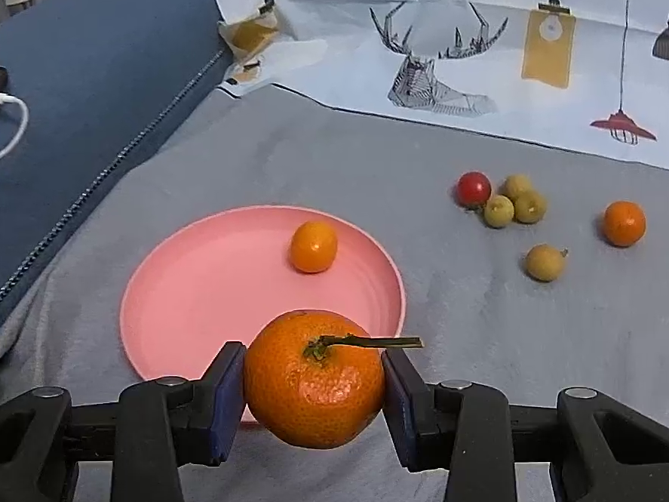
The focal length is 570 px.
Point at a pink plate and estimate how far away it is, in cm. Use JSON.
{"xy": [217, 280], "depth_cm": 42.4}
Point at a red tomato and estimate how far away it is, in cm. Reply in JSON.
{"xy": [473, 188], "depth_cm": 48.1}
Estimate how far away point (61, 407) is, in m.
0.086
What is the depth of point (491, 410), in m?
0.088
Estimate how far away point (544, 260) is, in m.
0.407
